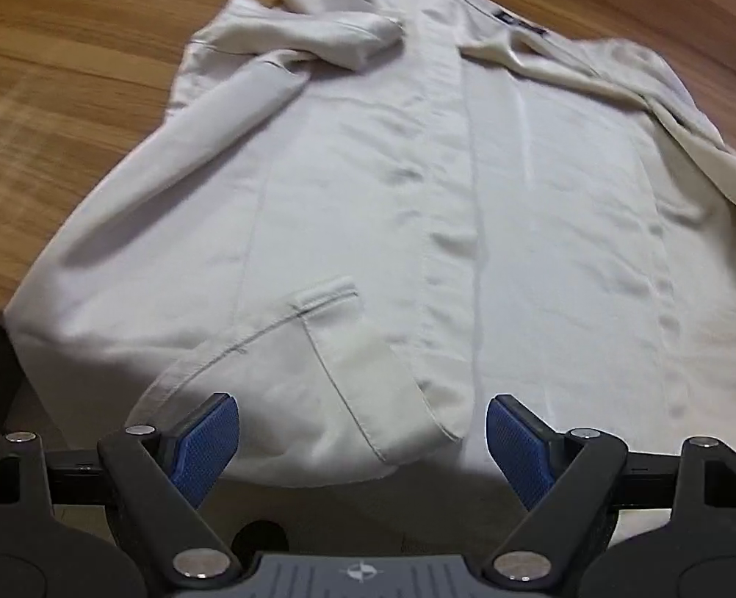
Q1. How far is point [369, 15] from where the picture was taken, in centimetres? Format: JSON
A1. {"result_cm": 38.2}

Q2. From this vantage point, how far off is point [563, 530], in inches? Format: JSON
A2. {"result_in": 2.7}

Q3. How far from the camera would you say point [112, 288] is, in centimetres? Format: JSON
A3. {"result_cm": 26.2}

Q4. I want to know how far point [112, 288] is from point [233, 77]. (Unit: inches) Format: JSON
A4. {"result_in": 6.4}

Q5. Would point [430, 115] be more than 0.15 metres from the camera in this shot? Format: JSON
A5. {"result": true}

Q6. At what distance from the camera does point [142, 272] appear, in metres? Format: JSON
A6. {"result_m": 0.269}

